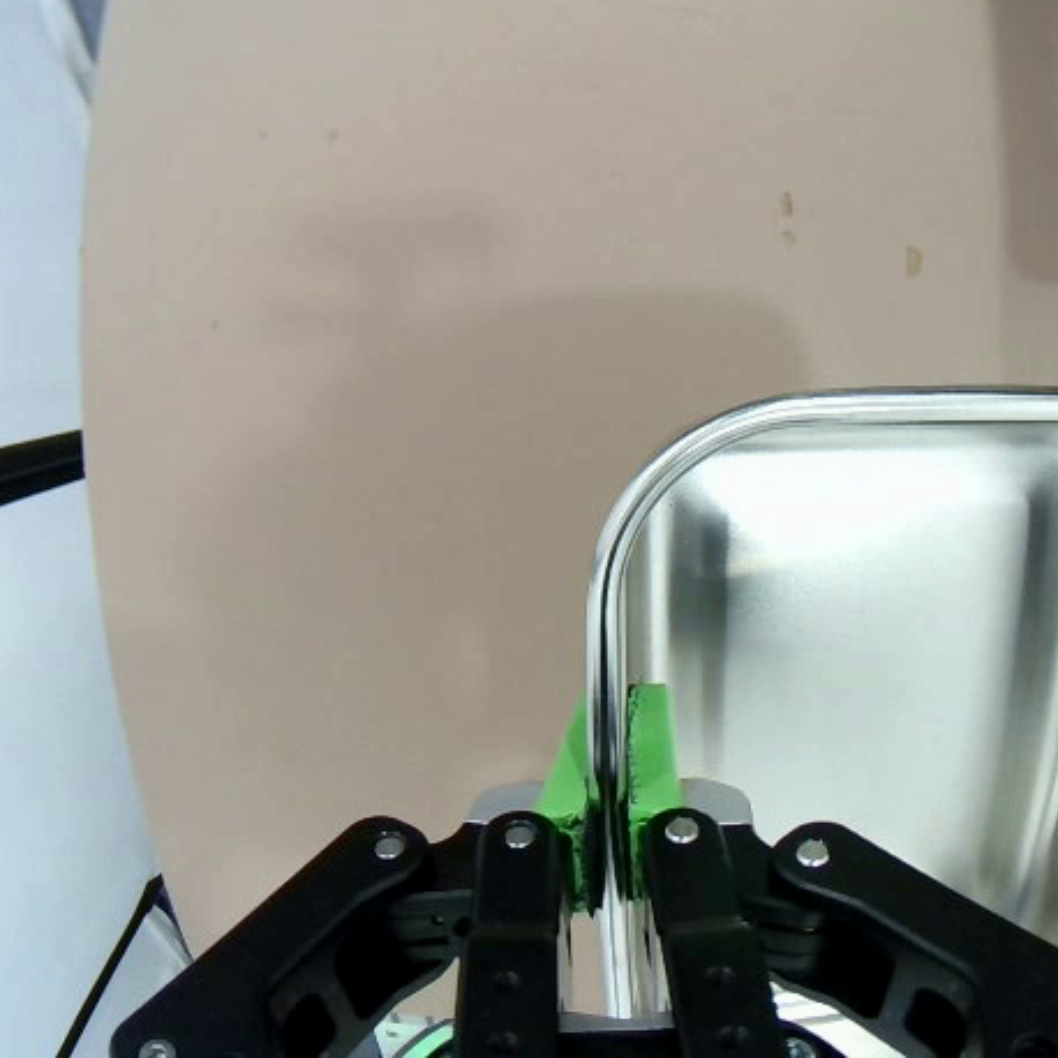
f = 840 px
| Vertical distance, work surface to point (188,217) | 0.00 meters. |
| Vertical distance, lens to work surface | 0.34 meters. |
